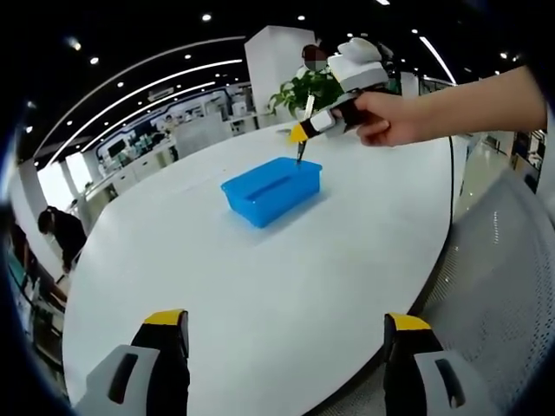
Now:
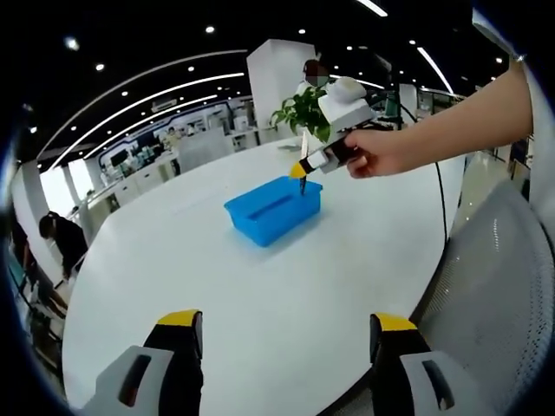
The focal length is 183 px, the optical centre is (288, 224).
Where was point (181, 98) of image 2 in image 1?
[178, 86]
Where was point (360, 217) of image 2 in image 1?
[361, 198]
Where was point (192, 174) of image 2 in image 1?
[189, 159]
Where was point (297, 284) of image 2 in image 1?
[296, 267]
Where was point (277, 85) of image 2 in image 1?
[275, 70]
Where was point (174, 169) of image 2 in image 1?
[172, 156]
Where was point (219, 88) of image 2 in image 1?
[217, 75]
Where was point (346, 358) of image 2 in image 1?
[348, 346]
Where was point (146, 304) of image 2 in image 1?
[142, 291]
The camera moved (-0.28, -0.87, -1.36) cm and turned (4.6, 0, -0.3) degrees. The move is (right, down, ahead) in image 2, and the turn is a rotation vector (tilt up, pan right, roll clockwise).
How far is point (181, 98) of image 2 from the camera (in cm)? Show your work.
In image 1: (178, 86)
Lens distortion: too large to triangulate
Depth by eye ≈ 354.3 cm
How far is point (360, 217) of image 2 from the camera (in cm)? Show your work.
In image 1: (361, 198)
Lens distortion: too large to triangulate
Depth by eye ≈ 34.0 cm
